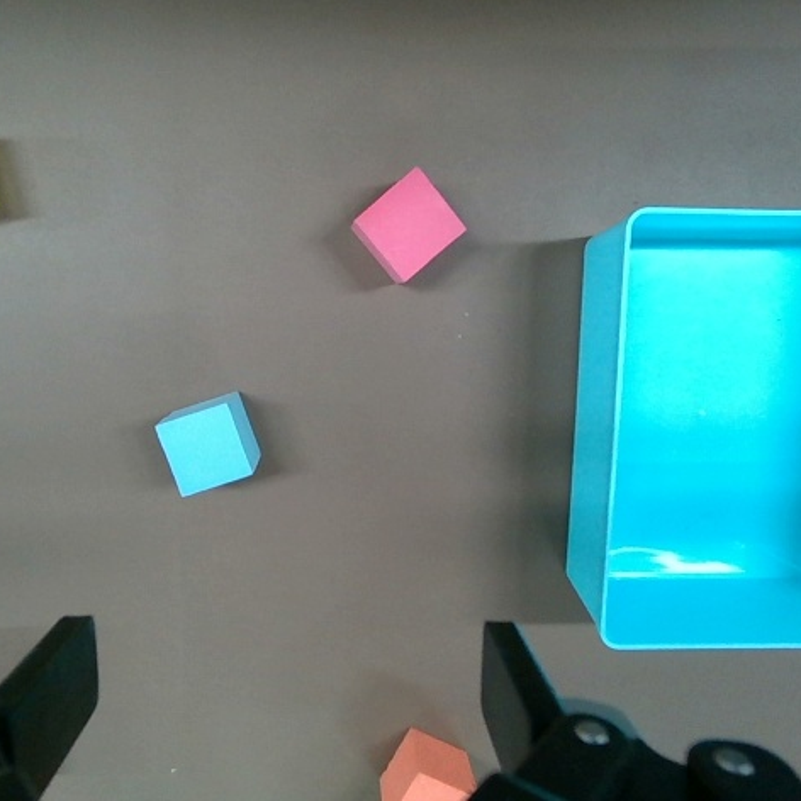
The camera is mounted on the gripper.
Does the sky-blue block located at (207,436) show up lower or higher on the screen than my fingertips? higher
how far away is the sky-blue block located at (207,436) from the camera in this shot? 0.495 m
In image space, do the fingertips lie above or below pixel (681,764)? above
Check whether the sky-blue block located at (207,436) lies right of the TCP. no
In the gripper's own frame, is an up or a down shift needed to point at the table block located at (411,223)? up
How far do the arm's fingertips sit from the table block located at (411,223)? 0.371 m
